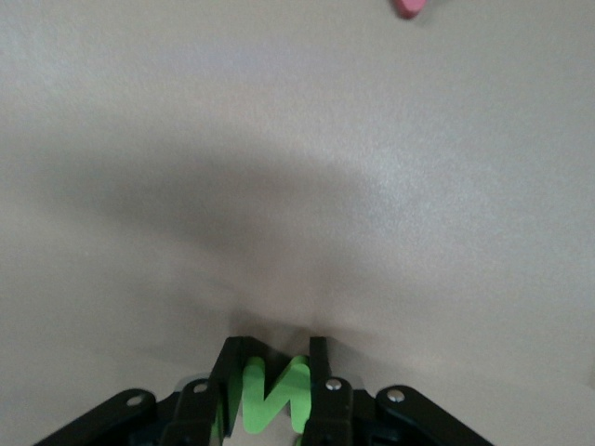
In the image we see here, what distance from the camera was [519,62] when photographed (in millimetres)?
143

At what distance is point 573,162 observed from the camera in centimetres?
14.7

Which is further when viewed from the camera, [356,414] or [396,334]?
[396,334]

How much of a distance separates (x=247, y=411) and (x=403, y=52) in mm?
159

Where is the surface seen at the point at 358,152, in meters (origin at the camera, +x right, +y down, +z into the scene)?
(0.024, -0.029, 0.147)

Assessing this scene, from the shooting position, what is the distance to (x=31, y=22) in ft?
0.466

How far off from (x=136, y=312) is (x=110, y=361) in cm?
2.6

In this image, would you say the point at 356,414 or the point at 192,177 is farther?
the point at 192,177

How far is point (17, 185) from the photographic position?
149 mm

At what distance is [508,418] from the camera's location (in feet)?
0.520

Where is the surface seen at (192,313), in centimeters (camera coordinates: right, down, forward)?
(-4.6, 3.8, 15.5)

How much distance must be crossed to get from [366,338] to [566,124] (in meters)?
0.121

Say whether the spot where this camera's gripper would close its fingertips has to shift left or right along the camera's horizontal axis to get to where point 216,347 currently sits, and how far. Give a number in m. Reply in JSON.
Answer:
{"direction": "left", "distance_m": 0.026}

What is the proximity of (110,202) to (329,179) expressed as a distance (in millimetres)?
92

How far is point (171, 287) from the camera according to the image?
0.153 m

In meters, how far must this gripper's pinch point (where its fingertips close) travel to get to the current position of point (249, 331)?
0.019

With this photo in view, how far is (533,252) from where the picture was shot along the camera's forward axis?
5.95 inches

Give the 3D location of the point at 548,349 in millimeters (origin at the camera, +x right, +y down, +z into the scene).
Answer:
(109, 55, 155)

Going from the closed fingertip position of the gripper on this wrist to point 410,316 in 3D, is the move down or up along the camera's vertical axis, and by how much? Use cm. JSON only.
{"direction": "up", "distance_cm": 2.0}

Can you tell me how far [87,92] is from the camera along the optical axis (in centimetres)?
14.5

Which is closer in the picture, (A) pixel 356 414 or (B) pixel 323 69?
(A) pixel 356 414

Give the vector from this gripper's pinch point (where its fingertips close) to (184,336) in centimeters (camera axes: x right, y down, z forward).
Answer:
(-3.9, -1.1, -0.8)

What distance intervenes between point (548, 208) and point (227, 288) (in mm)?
139

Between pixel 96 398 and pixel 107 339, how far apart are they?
0.028 metres

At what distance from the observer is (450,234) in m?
0.150
